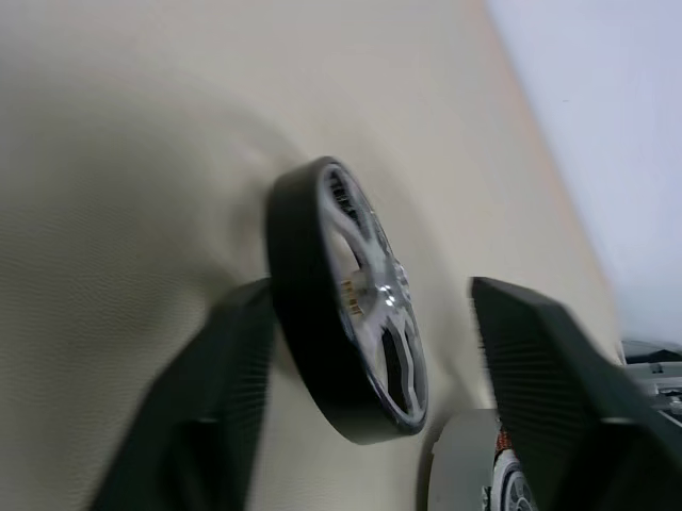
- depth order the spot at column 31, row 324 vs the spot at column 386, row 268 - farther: the spot at column 386, row 268
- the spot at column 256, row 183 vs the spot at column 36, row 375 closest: the spot at column 36, row 375
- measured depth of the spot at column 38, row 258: 3 inches
